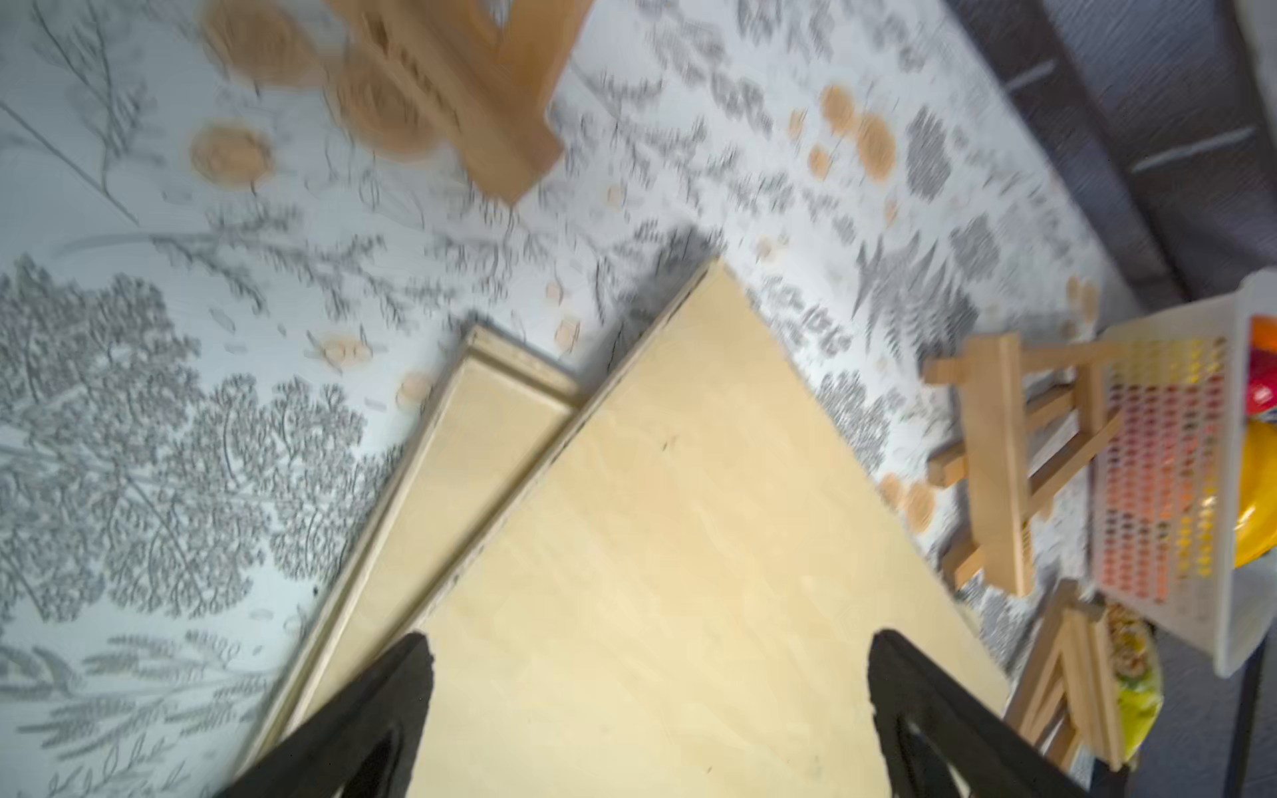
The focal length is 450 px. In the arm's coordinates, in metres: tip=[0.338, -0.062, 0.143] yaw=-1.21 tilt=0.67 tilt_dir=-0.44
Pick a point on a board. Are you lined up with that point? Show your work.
Board: at (649, 624)
Spot straight below the gripper: (517, 518)
Error right in the image ≈ 0.064 m
Error up in the image ≈ -0.058 m
Image right, in the arm's axes = (cos(yaw), sin(yaw)) = (cos(-1.21), sin(-1.21)) = (0.353, -0.936)
Image up, in the arm's axes = (-sin(yaw), cos(yaw)) = (0.936, 0.353)
Move = error right · image right + error up · image up = 0.064 · (0.353, -0.936) + (-0.058) · (0.936, 0.353) = (-0.032, -0.080) m
Target = tip + move = (0.338, -0.062) + (-0.032, -0.080) = (0.306, -0.142) m
Distance to move = √((-0.032)² + (-0.080)²) = 0.086 m
Lined up (within 0.02 m)? 0.086 ≥ 0.02, so no
